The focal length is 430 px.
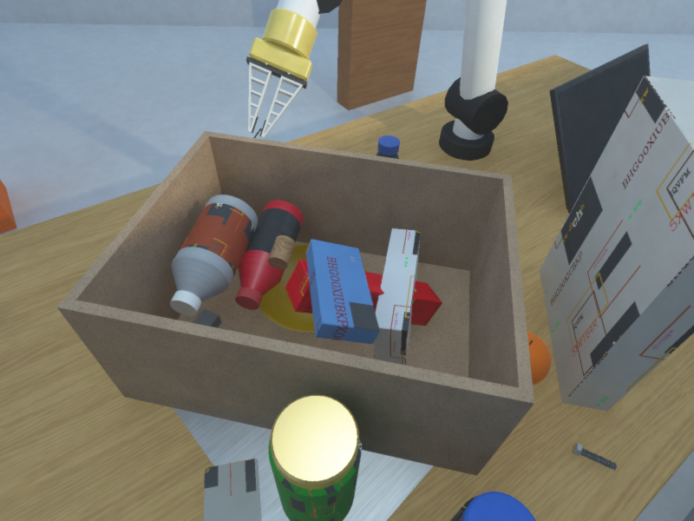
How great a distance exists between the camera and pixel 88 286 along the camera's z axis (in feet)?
1.27

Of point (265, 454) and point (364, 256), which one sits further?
point (364, 256)

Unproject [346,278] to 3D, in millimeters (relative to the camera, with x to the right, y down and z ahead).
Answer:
(0, 18, 433)

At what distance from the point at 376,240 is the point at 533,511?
1.239 ft

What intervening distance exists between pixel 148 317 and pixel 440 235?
1.290ft

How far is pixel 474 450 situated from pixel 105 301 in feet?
1.25

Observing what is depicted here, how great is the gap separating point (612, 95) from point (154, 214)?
78.6 cm

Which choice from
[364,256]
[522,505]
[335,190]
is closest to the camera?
[522,505]

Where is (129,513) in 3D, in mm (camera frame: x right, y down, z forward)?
(-209, 244, 415)

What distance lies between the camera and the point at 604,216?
475mm

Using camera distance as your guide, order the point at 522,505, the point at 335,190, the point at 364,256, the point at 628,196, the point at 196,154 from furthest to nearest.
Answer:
the point at 364,256, the point at 335,190, the point at 196,154, the point at 628,196, the point at 522,505

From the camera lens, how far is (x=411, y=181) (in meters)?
0.55

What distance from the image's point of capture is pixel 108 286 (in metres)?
0.42

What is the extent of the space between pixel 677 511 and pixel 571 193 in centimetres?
92.0

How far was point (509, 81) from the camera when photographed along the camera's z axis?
1.11 m

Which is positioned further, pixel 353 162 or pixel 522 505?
pixel 353 162

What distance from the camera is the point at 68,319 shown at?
0.38m

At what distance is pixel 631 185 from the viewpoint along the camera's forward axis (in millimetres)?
428

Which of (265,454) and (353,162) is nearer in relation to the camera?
(265,454)

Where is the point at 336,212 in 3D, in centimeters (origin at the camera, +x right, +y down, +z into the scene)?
(-1.5, -6.9, 61.5)

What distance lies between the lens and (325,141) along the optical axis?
87.9cm

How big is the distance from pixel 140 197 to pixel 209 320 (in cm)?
32.1

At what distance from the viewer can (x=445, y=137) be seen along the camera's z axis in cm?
84.7
